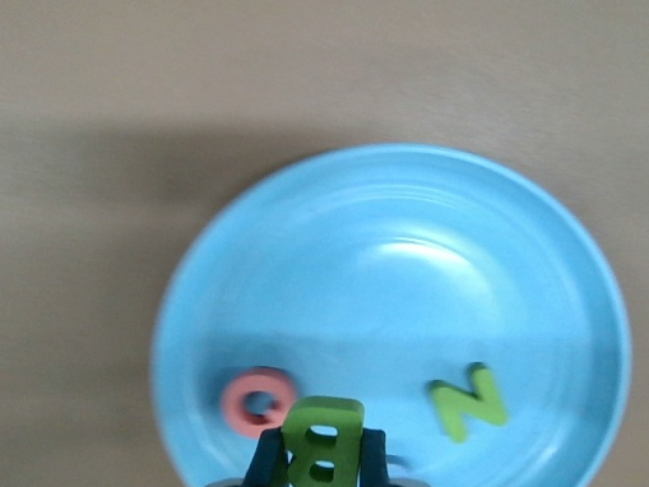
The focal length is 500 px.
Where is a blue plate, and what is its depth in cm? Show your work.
Location: (375, 269)
Edges: (164, 304), (629, 348)
Apparent span = sqrt((629 - 164)^2 + (348 - 304)^2) = 467 px
Physical span: about 19.0 cm
Depth = focal length * physical span / apparent span = 500 * 19.0 / 467 = 20.3 cm
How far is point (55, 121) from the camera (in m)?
0.202
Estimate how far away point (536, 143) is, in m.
0.210
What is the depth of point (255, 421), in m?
0.223
